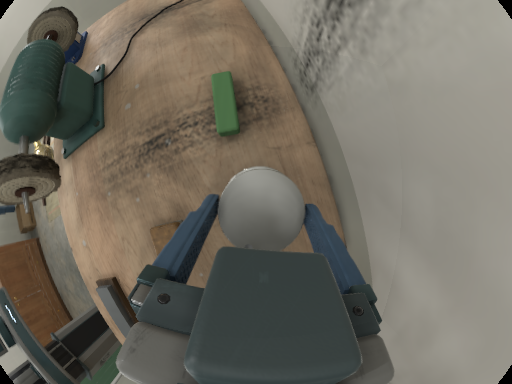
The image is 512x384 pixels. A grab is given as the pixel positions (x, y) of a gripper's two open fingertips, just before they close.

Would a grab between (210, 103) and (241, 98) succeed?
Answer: Yes

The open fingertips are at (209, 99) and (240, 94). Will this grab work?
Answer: Yes

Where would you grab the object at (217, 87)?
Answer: [[209, 108], [243, 102]]

